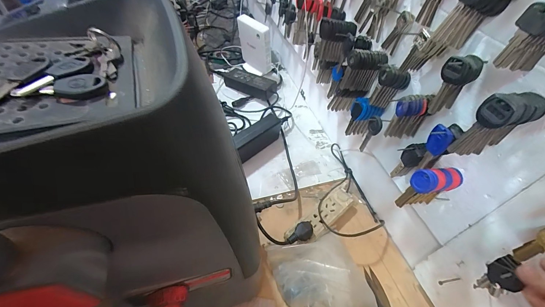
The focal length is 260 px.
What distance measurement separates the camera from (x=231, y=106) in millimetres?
767

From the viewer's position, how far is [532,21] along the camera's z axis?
0.720 ft

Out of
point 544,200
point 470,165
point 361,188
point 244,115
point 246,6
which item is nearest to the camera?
point 544,200

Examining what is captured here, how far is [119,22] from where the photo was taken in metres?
0.242

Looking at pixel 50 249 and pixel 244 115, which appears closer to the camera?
pixel 50 249

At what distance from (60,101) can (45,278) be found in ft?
0.375

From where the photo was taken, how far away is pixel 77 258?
17.4cm

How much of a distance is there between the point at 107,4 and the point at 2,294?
0.228 meters

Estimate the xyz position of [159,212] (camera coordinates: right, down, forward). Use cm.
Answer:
(-8.4, 4.4, 19.5)

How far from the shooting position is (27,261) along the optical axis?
0.157m

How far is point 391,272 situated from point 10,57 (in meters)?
0.620

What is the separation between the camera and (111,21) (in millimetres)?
240

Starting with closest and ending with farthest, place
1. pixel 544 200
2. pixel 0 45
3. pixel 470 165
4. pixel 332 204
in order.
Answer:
pixel 0 45, pixel 544 200, pixel 470 165, pixel 332 204

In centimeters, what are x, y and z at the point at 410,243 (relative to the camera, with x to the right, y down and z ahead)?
(26.6, 17.4, 50.7)

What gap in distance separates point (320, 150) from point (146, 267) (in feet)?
1.717

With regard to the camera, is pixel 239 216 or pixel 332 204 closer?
pixel 239 216

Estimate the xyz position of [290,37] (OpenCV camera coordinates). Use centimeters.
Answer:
(5.3, -33.2, 74.8)

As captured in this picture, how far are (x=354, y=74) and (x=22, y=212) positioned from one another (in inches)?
17.50

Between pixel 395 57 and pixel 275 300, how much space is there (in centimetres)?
46.4

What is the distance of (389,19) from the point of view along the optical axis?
1.367 feet

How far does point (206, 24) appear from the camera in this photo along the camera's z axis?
1071mm

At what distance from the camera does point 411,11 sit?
1.277 ft

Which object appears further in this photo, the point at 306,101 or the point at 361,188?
the point at 306,101
